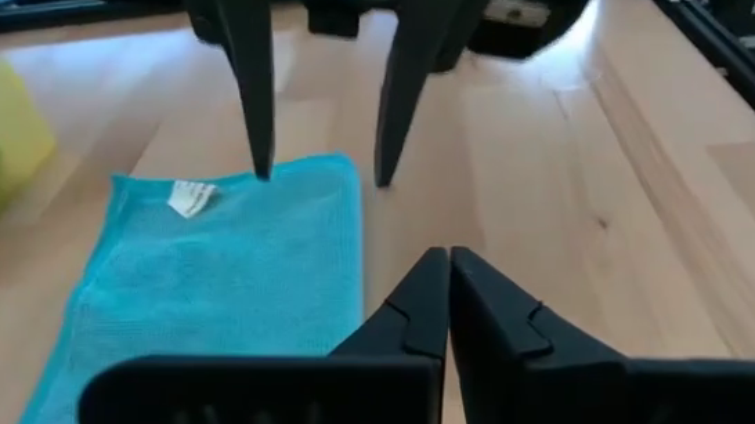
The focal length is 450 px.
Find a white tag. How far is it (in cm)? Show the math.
Location: (191, 196)
Opposite edges: (169, 196), (208, 202)
Size in pixels = √((208 − 169)² + (202 − 196)²) = 39 px
Physical size ≈ 2.6 cm
Distance = focal length × physical size / size in pixels = 450 × 2.6 / 39 = 30.0 cm
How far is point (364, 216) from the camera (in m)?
0.263
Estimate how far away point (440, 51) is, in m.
0.154
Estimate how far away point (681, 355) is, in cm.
18.6
